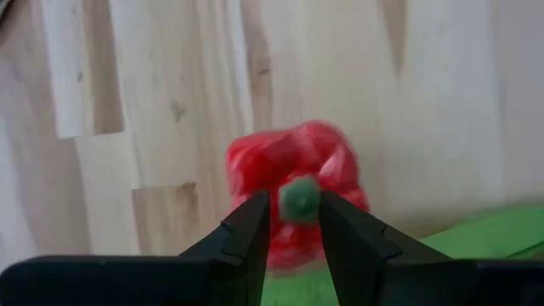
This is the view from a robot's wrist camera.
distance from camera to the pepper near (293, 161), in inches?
4.7
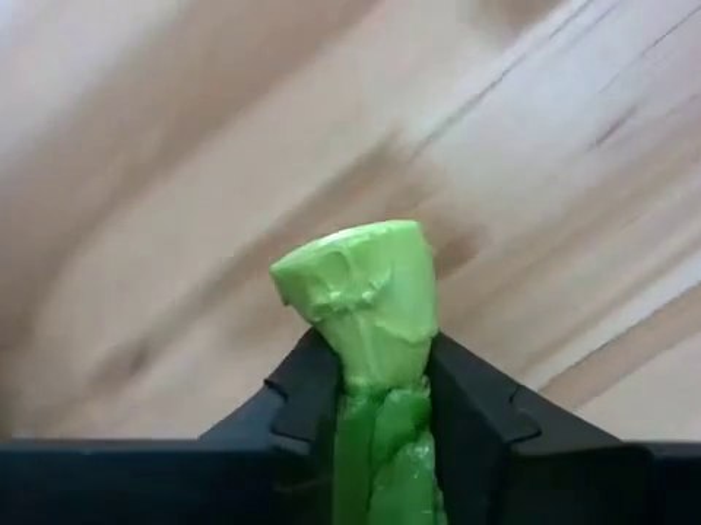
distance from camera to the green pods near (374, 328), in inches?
3.4
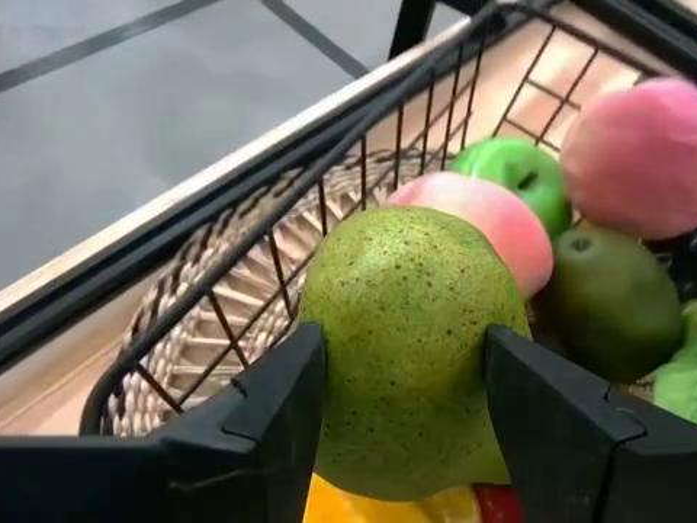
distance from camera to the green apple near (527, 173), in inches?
10.0
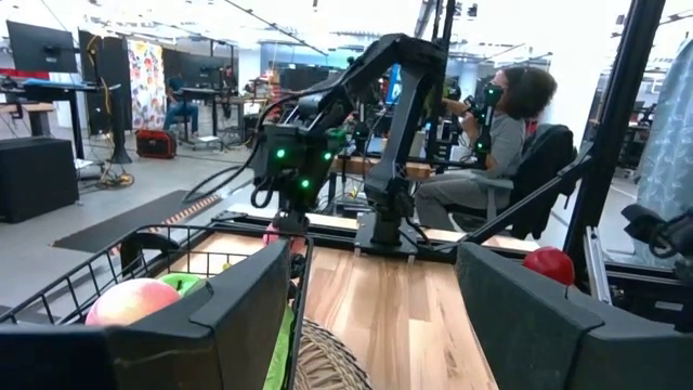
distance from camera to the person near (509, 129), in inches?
68.7
